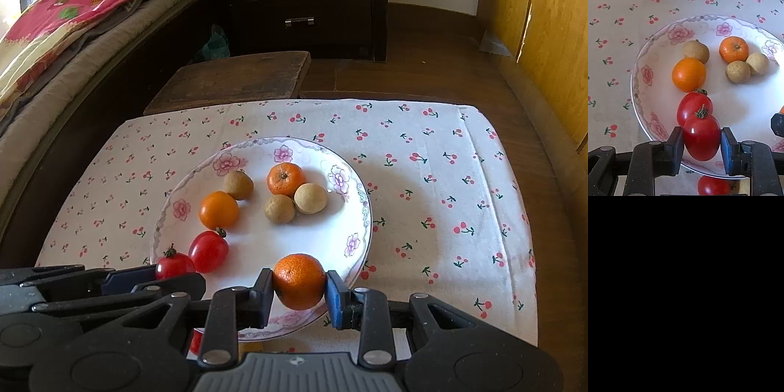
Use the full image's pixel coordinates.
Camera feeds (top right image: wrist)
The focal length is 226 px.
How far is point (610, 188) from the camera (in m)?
0.08
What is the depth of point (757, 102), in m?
0.24
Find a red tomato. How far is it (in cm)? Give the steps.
Position in the image: (691, 105)
Endpoints: (676, 114), (709, 98)
Size in the image = √((709 − 676)² + (114 − 98)²) = 37 px
Actual size ≈ 3.3 cm
Depth = focal length × actual size ÷ size in the image = 226 × 3.3 ÷ 37 = 20.2 cm
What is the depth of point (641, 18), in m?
0.29
